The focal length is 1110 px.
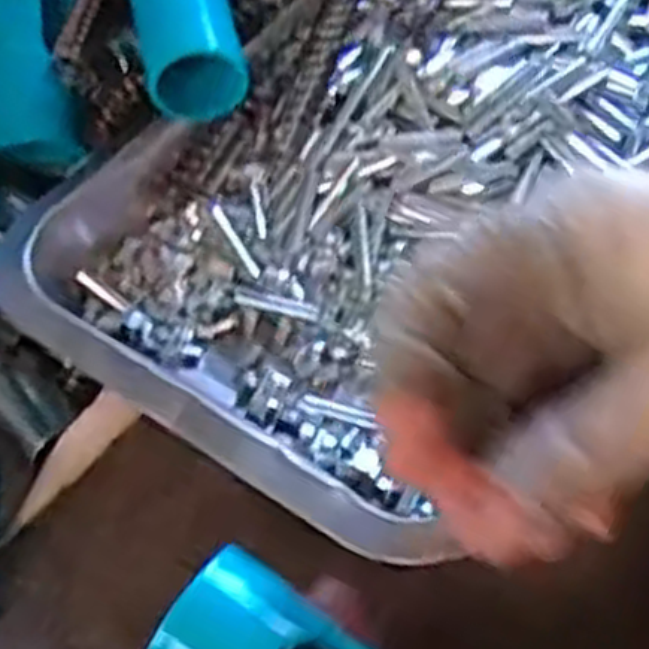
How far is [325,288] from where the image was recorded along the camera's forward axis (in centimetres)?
35.7

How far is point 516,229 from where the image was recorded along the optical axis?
0.230 metres

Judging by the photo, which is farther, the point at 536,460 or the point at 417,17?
the point at 417,17

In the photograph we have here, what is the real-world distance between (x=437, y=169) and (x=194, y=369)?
101mm

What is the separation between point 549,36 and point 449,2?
0.124ft

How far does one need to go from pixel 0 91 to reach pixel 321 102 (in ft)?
0.338

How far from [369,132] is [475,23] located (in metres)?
0.054

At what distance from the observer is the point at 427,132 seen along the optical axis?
1.216ft

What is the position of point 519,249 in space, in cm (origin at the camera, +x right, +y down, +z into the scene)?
(4.1, -1.6, 22.8)

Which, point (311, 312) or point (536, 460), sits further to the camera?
point (311, 312)

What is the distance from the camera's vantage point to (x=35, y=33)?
38.2 cm

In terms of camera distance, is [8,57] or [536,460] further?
[8,57]

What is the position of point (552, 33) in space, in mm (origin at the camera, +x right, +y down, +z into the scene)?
(79, -100, 379)

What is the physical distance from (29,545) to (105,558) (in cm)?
2.3

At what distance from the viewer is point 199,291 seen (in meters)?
0.365

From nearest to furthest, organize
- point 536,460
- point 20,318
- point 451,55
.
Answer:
point 536,460 → point 20,318 → point 451,55

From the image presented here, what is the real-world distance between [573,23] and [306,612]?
239 mm

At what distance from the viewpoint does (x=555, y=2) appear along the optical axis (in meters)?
0.387

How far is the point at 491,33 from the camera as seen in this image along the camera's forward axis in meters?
0.379

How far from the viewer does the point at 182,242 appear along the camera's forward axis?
1.239ft

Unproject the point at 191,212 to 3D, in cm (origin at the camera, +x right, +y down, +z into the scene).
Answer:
(-4.3, -3.7, 38.2)

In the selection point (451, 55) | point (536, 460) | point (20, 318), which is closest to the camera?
point (536, 460)

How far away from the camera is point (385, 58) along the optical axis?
0.379 m
